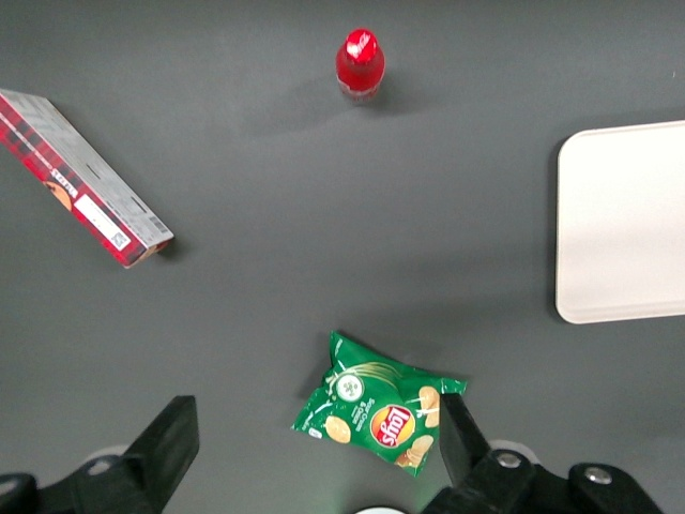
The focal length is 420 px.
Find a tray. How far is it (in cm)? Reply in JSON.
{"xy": [626, 220], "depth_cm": 54.7}
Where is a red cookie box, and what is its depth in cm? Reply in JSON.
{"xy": [80, 176], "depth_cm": 47.6}
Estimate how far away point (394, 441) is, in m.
0.551
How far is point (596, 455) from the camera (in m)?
0.634
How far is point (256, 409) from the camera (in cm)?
63.4
